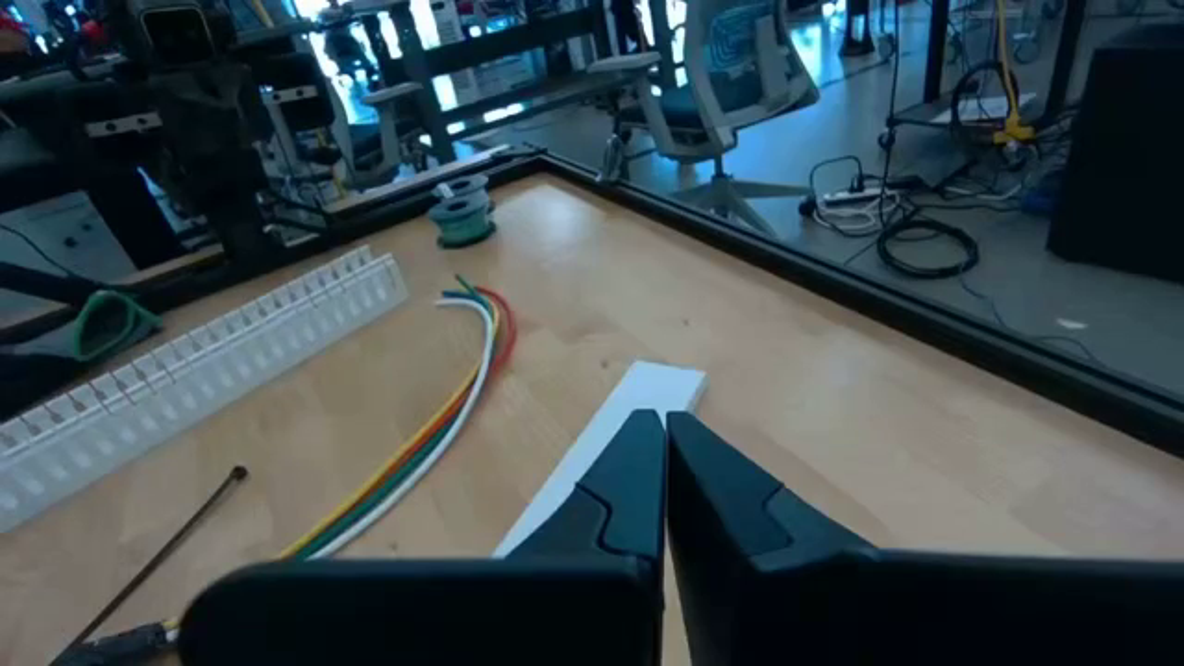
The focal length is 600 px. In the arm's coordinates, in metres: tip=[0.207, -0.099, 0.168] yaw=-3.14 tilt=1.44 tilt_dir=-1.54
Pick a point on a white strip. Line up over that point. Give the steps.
White strip: at (659, 387)
Going straight down, the gripper lands: below the picture
Error right in the picture ≈ 0.001 m
Error up in the picture ≈ 0.229 m
Picture right, in the arm's axes = (cos(yaw), sin(yaw)) = (cos(-3.14), sin(-3.14)) = (-1.000, -0.002)
Picture up, in the arm's axes = (-sin(yaw), cos(yaw)) = (0.002, -1.000)
Move = error right × picture right + error up × picture up = 0.001 × (-1.000, -0.002) + 0.229 × (0.002, -1.000) = (-0.001, -0.229) m
Goal = tip + move = (0.207, -0.099) + (-0.001, -0.229) = (0.206, -0.328) m
Length of the move = √((-0.001)² + (-0.229)²) = 0.229 m
Lined up to begin with (within 0.02 m)? 0.229 ≥ 0.02, so no
